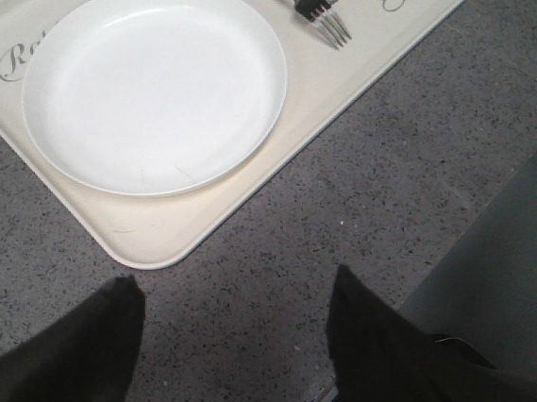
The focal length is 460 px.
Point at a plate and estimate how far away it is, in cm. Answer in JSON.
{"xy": [152, 95], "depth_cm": 33.8}
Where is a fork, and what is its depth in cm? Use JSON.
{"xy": [332, 22], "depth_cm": 36.3}
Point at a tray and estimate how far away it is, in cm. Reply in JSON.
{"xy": [147, 232], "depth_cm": 29.5}
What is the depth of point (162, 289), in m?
0.280
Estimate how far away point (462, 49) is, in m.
0.345
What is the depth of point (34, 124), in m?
0.317
